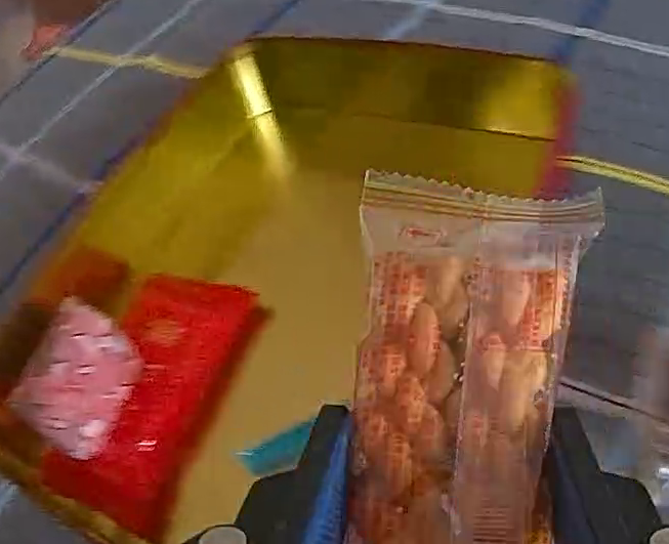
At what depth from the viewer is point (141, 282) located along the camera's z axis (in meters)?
0.287

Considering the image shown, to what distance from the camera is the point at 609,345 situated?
0.210m

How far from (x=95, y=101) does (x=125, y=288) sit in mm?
199

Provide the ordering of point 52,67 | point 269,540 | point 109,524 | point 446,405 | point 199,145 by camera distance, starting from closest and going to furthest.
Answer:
point 269,540 < point 446,405 < point 109,524 < point 199,145 < point 52,67

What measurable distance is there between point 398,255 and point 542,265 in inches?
1.12

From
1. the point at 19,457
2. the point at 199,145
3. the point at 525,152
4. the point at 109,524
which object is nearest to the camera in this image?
the point at 109,524

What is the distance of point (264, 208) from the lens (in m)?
0.299

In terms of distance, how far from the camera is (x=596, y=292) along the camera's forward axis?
0.225 meters

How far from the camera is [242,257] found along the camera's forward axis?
283 millimetres

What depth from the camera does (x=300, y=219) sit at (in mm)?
287

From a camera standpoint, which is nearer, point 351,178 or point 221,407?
point 221,407

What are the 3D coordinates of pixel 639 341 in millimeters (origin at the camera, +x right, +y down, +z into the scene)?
(109, 26, 207)

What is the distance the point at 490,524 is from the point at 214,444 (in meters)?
0.149

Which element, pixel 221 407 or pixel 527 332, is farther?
pixel 221 407

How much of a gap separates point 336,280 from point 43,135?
0.276 metres

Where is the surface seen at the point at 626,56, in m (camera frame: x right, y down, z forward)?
(0.158, -0.120, 0.307)

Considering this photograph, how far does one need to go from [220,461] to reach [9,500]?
0.346 feet

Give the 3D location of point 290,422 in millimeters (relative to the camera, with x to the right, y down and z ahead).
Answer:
(-17, 55, 227)

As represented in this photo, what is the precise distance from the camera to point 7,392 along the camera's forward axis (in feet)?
0.743

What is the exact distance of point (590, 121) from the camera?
0.281 m

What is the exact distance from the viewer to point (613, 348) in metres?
0.209

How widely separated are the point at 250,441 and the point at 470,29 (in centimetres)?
27.0

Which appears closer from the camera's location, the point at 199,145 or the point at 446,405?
the point at 446,405
